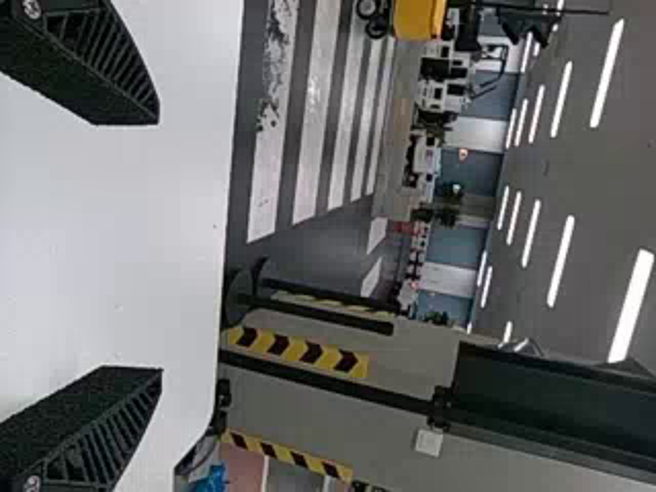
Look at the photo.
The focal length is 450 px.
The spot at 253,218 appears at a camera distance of 2.55 m.
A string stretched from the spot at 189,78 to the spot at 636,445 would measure 1.60 m.
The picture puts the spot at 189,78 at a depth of 0.48 m.
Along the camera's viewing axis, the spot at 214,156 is 0.55 m out.
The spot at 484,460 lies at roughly 2.24 m from the camera.
